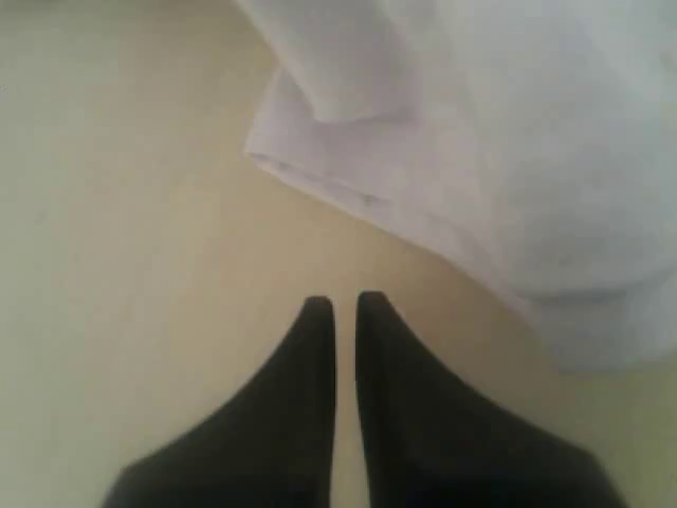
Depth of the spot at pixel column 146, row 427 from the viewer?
16.4 cm

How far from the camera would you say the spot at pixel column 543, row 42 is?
13.0 cm

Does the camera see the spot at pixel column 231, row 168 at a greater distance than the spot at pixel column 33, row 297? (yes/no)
no

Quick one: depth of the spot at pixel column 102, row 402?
17.1 cm

